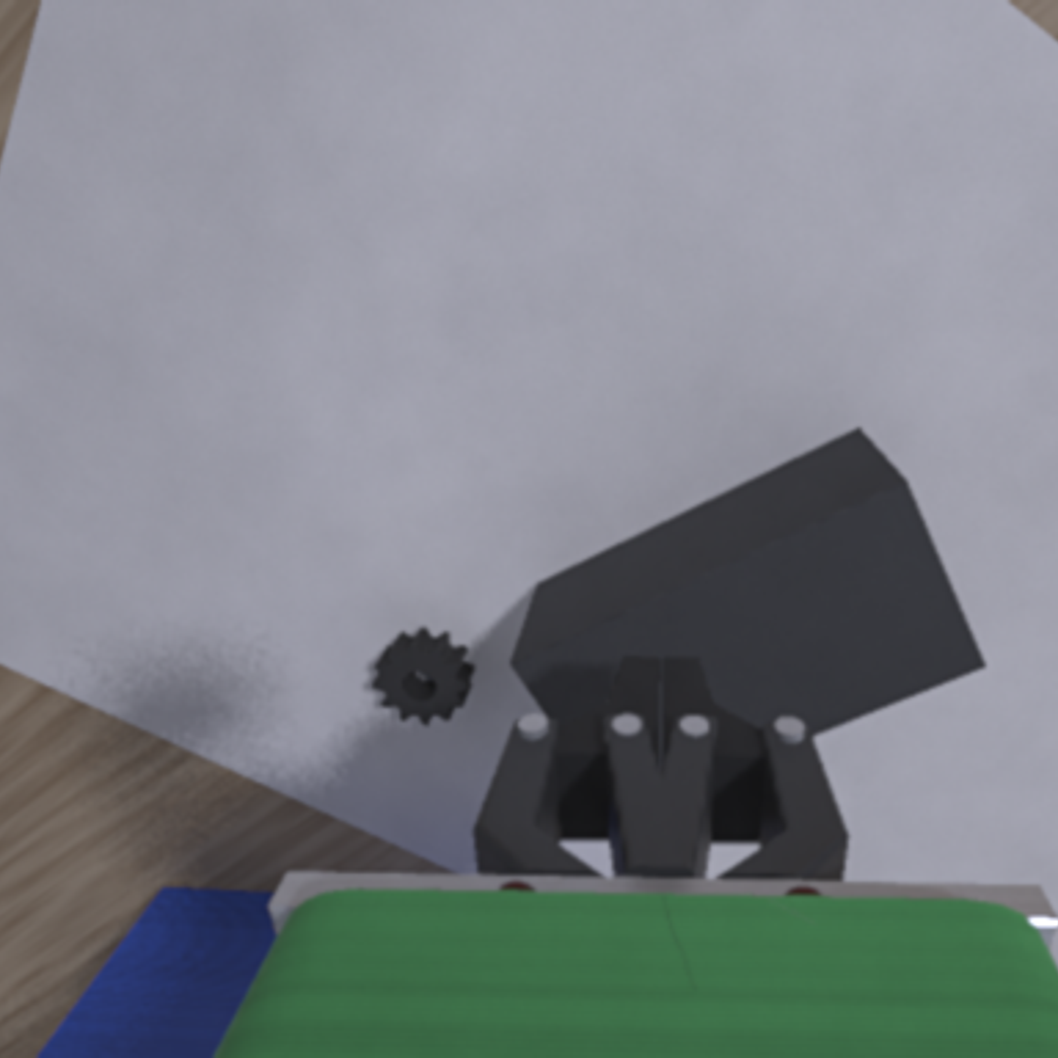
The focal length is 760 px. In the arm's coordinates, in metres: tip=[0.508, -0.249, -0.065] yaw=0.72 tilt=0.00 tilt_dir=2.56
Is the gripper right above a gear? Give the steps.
Gear: at (417, 687)
Going straight down, the gripper lands at: (661, 626)
Error right in the image ≈ -0.074 m
Error up in the image ≈ -0.045 m
Image right, in the arm's axes = (cos(yaw), sin(yaw)) = (cos(0.72), sin(0.72)) = (0.752, 0.659)
Image up, in the arm's axes = (-sin(yaw), cos(yaw)) = (-0.659, 0.752)
Move = error right × image right + error up × image up = -0.074 × (0.752, 0.659) + (-0.045) × (-0.659, 0.752) = (-0.026, -0.083) m
Goal = tip + move = (0.508, -0.249) + (-0.026, -0.083) = (0.482, -0.332) m
Length of the move = √((-0.026)² + (-0.083)²) = 0.087 m
Lined up (within 0.02 m)? 0.087 ≥ 0.02, so no
